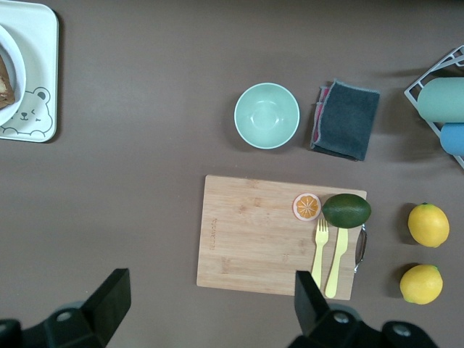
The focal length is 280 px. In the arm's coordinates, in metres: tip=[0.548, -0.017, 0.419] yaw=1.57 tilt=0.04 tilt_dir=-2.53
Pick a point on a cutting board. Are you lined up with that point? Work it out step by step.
Cutting board: at (255, 244)
Going straight down, the gripper lands at: (231, 188)
Offset right in the picture ~ 0.048 m
Offset up in the picture ~ -0.120 m
Picture right, in the arm's axes = (cos(yaw), sin(yaw)) = (cos(1.57), sin(1.57)) = (0.001, 1.000)
Picture up, in the arm's axes = (-sin(yaw), cos(yaw)) = (-1.000, 0.001)
Move = offset right * picture right + offset up * picture up = 0.048 * (0.001, 1.000) + (-0.120) * (-1.000, 0.001) = (0.120, 0.048) m
Goal = tip + move = (0.548, -0.017) + (0.120, 0.048) = (0.668, 0.031) m
Length of the move = sqrt(0.120**2 + 0.048**2) = 0.129 m
Lined up (within 0.02 m)? 0.129 >= 0.02, so no
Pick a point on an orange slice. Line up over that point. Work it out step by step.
Orange slice: at (307, 204)
Going straight down, the gripper lands at: (231, 188)
Offset right in the picture ~ 0.153 m
Offset up in the picture ~ -0.035 m
Picture right, in the arm's axes = (cos(yaw), sin(yaw)) = (cos(1.57), sin(1.57)) = (0.001, 1.000)
Picture up, in the arm's axes = (-sin(yaw), cos(yaw)) = (-1.000, 0.001)
Move = offset right * picture right + offset up * picture up = 0.153 * (0.001, 1.000) + (-0.035) * (-1.000, 0.001) = (0.035, 0.153) m
Goal = tip + move = (0.548, -0.017) + (0.035, 0.153) = (0.583, 0.136) m
Length of the move = sqrt(0.035**2 + 0.153**2) = 0.157 m
Lined up before the move (within 0.02 m)? 0.157 >= 0.02, so no
